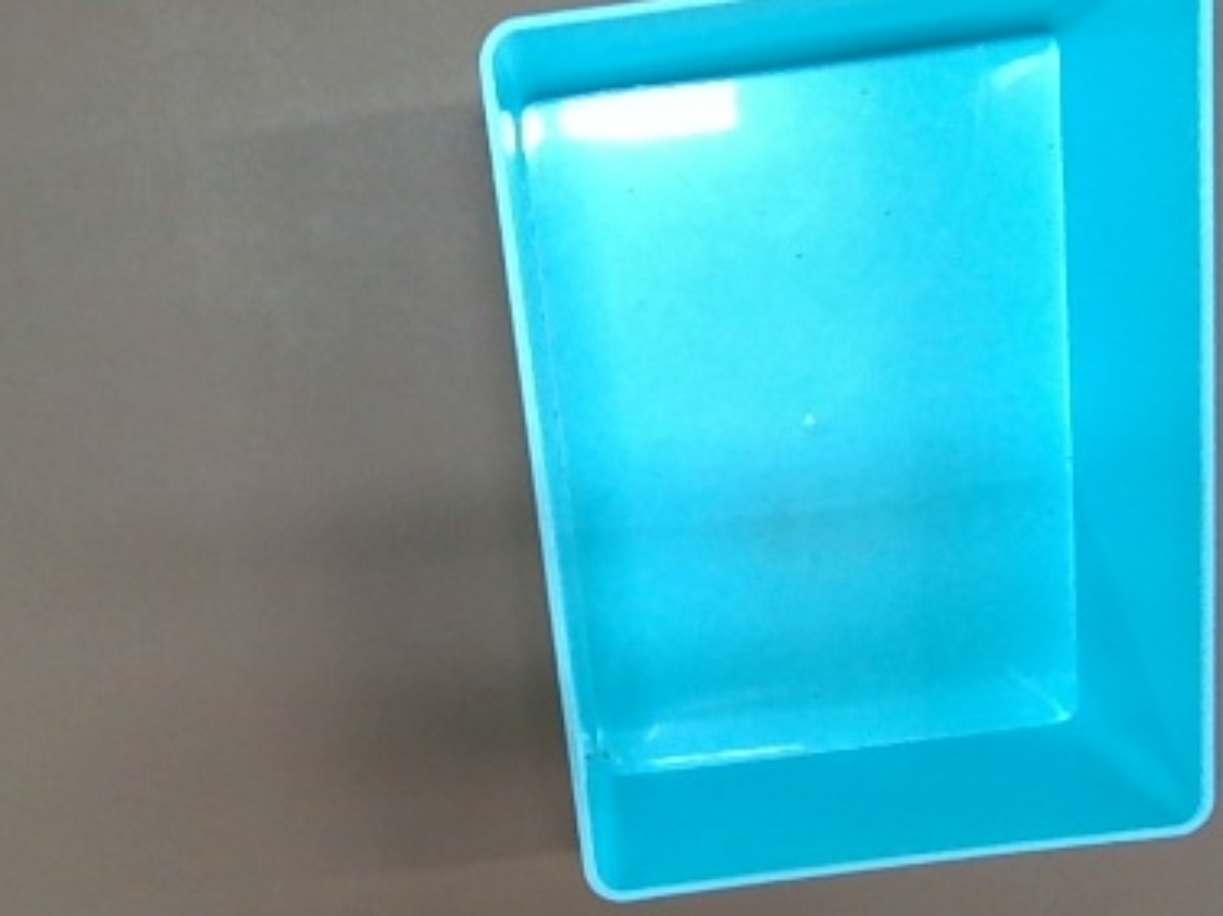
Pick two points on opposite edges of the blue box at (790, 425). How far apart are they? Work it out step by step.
Physical size: about 25.5 cm
Edge pixels: (533, 456), (1210, 376)
Size in pixels = sqrt((1210 - 533)^2 + (456 - 376)^2) = 682 px
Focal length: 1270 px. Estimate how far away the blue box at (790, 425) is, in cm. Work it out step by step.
Depth = focal length * physical size / size in pixels = 1270 * 25.5 / 682 = 47.5 cm
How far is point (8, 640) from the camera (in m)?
0.57
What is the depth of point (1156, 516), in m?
0.47
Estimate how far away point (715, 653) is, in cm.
56.3
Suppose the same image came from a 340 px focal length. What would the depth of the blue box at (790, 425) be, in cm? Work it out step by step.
Depth = focal length * physical size / size in pixels = 340 * 25.5 / 682 = 12.7 cm
